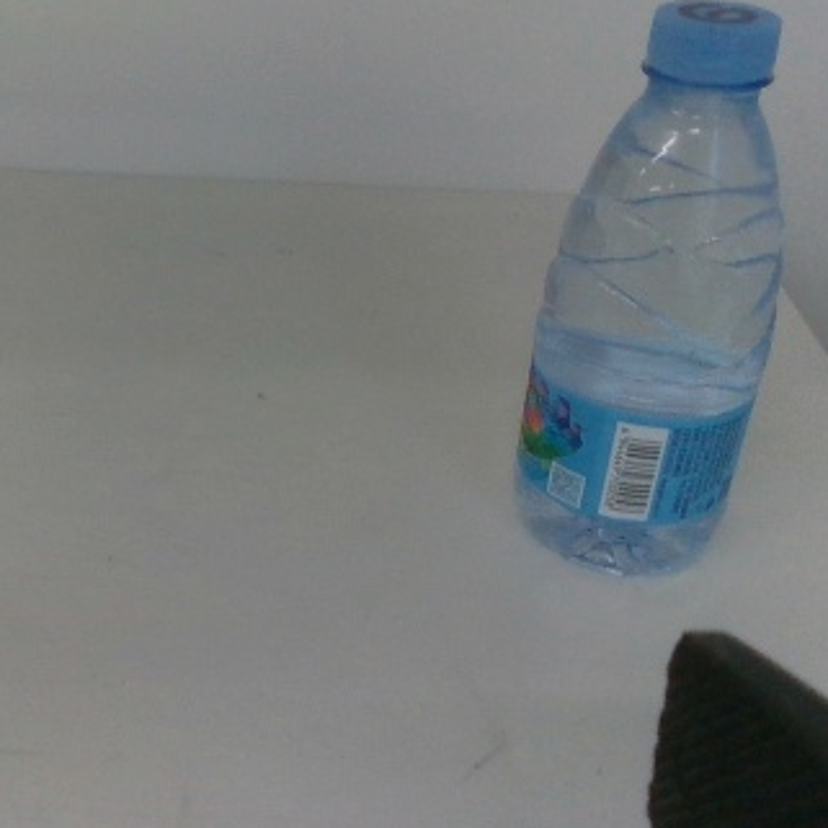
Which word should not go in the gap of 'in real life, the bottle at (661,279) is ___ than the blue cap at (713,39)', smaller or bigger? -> smaller
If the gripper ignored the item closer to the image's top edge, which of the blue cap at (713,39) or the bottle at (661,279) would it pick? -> the bottle
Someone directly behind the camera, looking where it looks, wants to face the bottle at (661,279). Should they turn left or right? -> right
